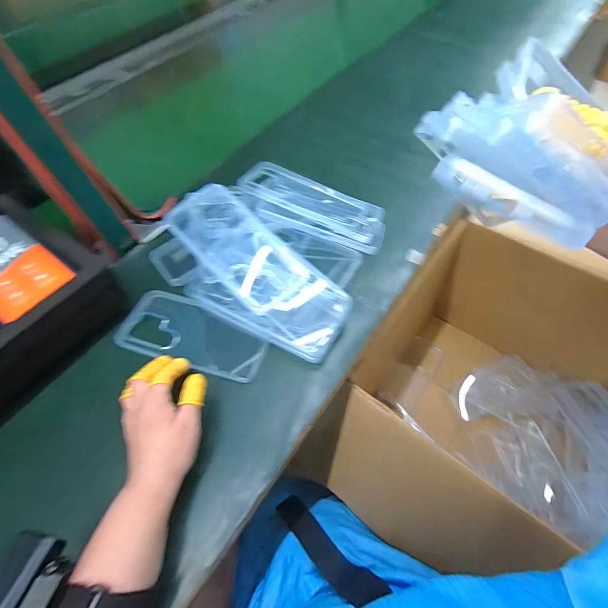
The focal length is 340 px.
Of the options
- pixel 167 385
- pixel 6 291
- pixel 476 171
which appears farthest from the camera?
pixel 6 291

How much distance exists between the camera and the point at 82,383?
0.424 metres

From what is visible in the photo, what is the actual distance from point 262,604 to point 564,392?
631 mm

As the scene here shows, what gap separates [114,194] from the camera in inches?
18.62

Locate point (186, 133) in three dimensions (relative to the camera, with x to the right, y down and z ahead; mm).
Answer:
(-366, -545, 1144)

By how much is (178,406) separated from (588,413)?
702 millimetres

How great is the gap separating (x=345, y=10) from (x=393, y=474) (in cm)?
231.8

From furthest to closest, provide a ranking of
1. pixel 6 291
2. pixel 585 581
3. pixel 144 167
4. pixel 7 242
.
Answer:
pixel 144 167 → pixel 7 242 → pixel 6 291 → pixel 585 581

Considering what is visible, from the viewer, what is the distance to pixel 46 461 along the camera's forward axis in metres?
0.400

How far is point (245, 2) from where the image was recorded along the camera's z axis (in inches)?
39.55

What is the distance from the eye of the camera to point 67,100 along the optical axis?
0.795m

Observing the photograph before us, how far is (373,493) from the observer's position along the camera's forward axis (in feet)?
1.532

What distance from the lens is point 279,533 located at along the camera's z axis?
0.466 metres

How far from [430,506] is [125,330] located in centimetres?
43.5

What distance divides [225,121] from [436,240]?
3.309 feet

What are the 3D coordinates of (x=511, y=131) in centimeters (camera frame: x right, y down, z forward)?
(11.4, -9.4, 17.8)

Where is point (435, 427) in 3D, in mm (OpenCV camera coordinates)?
(280, 261, 700)

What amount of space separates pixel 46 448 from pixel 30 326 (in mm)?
140

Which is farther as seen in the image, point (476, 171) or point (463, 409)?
point (463, 409)

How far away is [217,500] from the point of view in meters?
0.344

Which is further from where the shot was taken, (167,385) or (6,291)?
(6,291)

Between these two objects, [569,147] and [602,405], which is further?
[602,405]

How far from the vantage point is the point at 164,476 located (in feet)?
1.029
